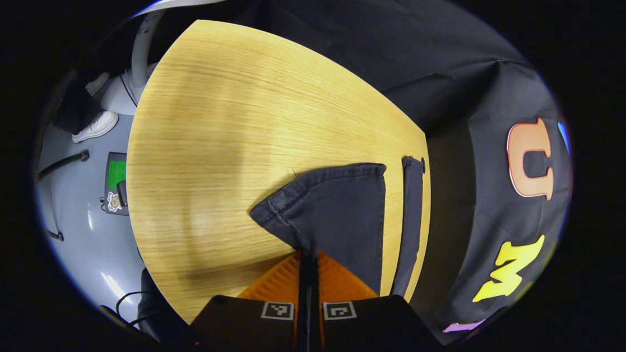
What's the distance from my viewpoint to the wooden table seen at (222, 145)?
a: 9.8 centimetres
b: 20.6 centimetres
a: 9.8 centimetres
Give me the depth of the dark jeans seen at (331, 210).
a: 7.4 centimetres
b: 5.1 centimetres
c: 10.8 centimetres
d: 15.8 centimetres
d: 15.8 centimetres
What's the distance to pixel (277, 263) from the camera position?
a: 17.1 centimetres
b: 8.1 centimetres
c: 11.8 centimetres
c: 11.8 centimetres
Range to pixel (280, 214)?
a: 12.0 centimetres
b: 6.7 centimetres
a: 12.0 centimetres
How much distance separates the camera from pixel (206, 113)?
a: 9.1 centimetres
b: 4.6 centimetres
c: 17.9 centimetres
a: 9.1 centimetres
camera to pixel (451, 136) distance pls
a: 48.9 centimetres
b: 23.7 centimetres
a: 48.9 centimetres
